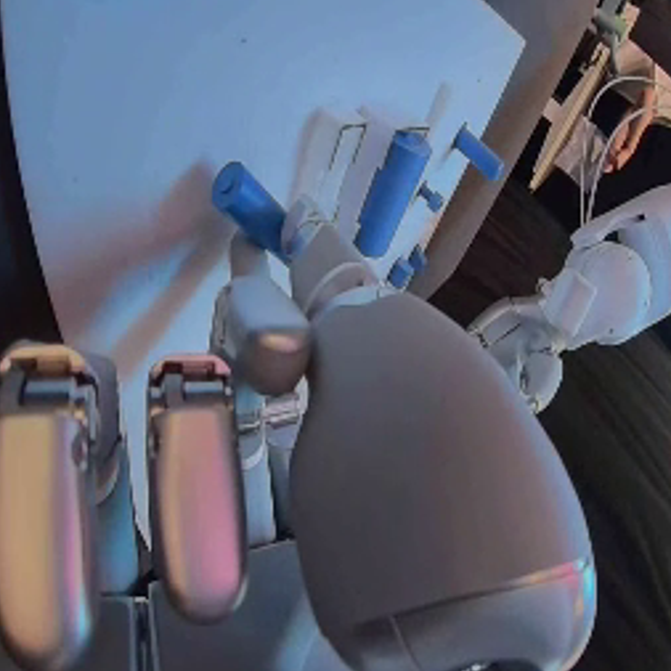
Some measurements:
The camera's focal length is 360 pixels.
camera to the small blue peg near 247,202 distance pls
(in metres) about 0.112 metres
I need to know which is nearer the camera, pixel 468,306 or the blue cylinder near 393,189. the blue cylinder near 393,189
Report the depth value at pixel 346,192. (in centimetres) about 16.8 centimetres
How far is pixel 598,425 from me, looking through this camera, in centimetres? about 134.7 centimetres
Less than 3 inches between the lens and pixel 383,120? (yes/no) no
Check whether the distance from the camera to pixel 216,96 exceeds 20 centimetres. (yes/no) no
